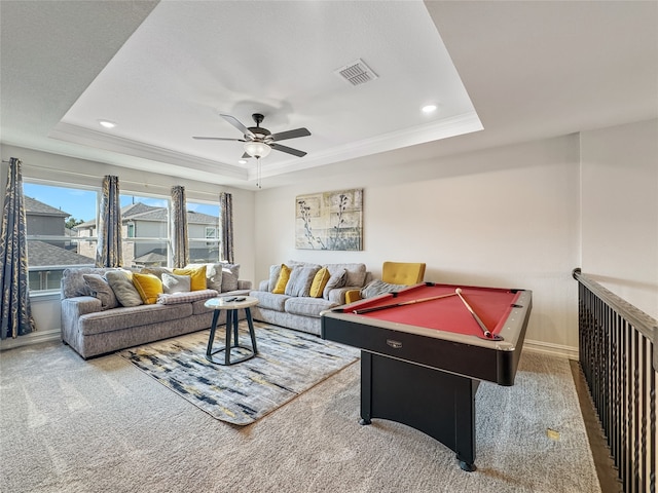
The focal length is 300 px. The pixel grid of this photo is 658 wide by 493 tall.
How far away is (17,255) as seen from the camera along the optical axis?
12.1 ft

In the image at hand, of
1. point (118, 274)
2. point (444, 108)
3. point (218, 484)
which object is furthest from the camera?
point (118, 274)

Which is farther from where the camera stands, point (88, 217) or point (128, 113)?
point (88, 217)

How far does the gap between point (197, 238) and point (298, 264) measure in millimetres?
2199

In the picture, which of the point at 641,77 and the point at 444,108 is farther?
the point at 444,108

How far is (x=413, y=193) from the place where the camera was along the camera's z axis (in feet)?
14.7

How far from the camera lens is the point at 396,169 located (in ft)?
15.3

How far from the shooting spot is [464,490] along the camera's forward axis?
1.56 metres

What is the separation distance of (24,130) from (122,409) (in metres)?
3.10

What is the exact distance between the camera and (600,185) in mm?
3082

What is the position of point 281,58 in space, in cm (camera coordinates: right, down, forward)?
(-35, -140, 223)

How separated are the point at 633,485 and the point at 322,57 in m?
2.99

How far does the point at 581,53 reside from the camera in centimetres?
187

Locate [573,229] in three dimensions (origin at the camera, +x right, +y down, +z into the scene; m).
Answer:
(2.71, -0.19, 3.34)

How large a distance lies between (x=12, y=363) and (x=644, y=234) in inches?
259

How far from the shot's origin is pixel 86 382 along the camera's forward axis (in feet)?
9.04

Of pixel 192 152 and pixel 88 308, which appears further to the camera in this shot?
pixel 192 152

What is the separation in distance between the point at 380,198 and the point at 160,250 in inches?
156

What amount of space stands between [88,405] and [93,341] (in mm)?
1201

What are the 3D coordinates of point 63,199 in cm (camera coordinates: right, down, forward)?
(-379, -67, 429)

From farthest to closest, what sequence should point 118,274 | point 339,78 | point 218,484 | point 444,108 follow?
point 118,274, point 444,108, point 339,78, point 218,484

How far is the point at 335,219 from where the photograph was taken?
5.31 metres

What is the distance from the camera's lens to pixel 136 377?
2.86 m
